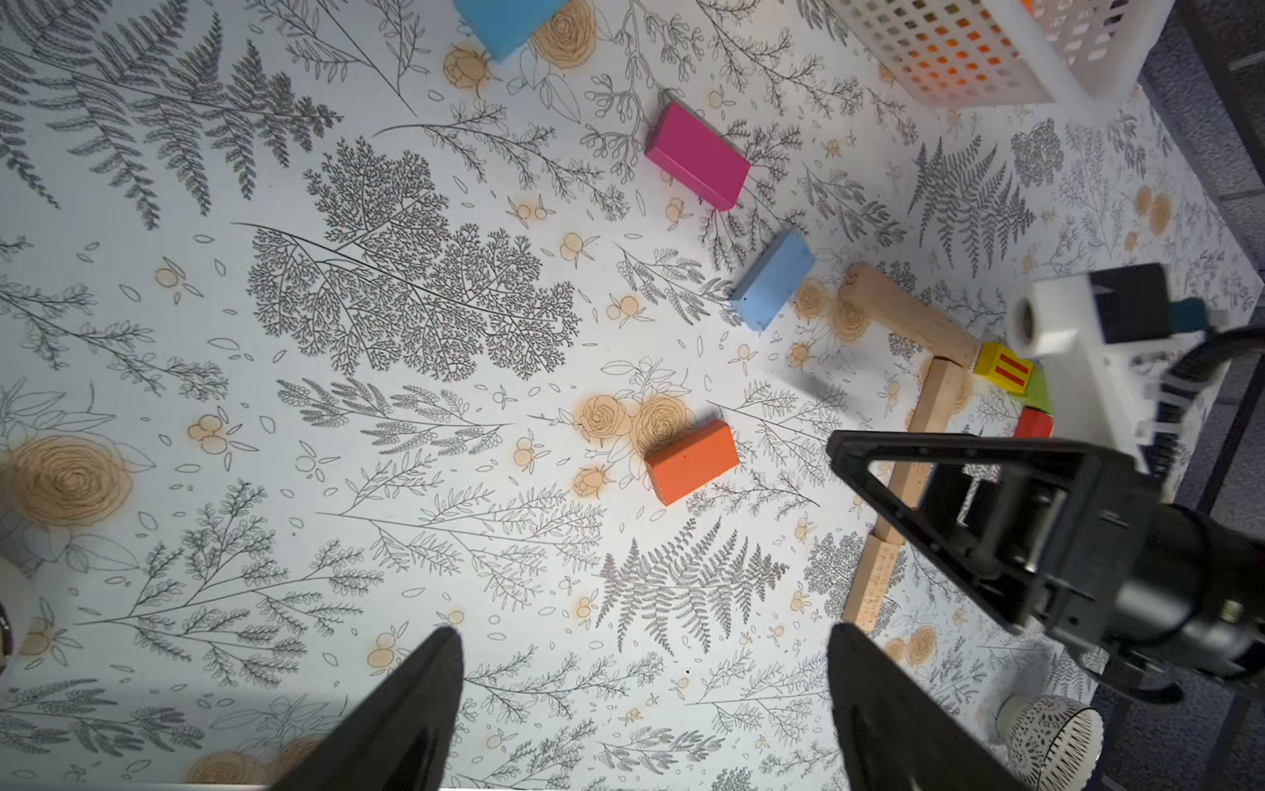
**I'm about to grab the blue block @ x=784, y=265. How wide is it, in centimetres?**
3.2 cm

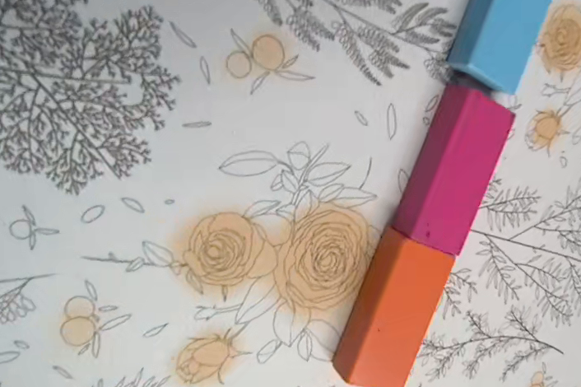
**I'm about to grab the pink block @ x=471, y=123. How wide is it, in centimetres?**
3.1 cm

